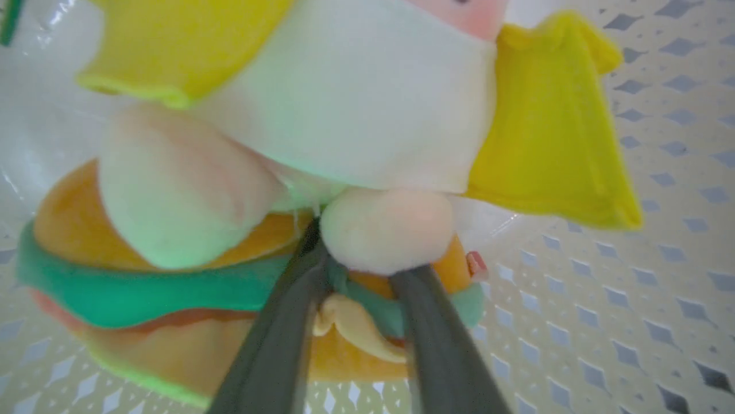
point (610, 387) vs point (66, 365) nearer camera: Point (610, 387).
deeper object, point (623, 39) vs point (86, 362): Point (86, 362).
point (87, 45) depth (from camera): 0.102 metres.
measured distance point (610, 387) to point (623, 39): 0.113 metres.
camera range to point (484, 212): 0.135 metres.
